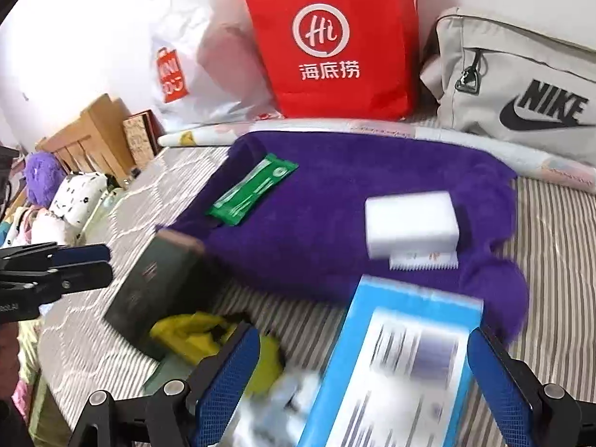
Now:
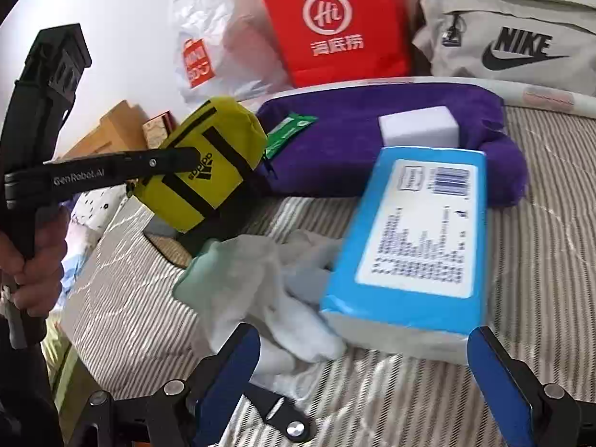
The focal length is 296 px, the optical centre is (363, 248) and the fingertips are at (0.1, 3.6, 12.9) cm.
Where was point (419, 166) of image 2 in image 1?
[400, 328]
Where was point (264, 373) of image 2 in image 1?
out of view
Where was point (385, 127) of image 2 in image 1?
[370, 219]
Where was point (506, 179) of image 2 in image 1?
[500, 323]
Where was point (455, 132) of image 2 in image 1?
[454, 239]
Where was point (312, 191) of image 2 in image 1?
[280, 284]
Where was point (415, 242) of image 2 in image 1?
[380, 442]
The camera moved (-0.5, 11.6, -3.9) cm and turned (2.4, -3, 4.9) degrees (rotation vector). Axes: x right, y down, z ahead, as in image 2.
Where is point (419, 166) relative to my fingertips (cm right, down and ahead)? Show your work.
In image 1: (400, 328)
Lens distortion: small
Without the rotation = (400, 328) rotated by (-2.4, 3, -4.9) degrees = (424, 338)
Shift in y = 338 − 166 = 172 px
Pixels from centre = 338 − 248 = 90 px
Depth = (focal length × move down − pixels from centre × move ahead) ÷ shift = (296 × 11.6 − 90 × (-3.9)) ÷ 172 = (3433.6 − (-351)) ÷ 172 = 3784.6 ÷ 172 = 22.0 cm
Right of the camera ≈ 4.4 cm
Down from the camera ≈ -6.4 cm
Offset = (right, down, depth) − fingertips = (4.4, -6.4, 22.0) − (0.1, 3.6, 12.9) = (4.3, -10.0, 9.1) cm
Would the fingertips close on that exact spot? no
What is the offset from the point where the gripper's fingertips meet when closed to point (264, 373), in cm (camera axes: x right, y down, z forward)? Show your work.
In image 1: out of view, so can't triangulate
Estimated depth ≈ 18.6 cm
Right of the camera ≈ -6.9 cm
Down from the camera ≈ 8.8 cm
Offset = (right, down, depth) − fingertips = (-6.9, 8.8, 18.6) − (0.1, 3.6, 12.9) = (-7.0, 5.2, 5.7) cm
Would the fingertips close on that exact spot? no
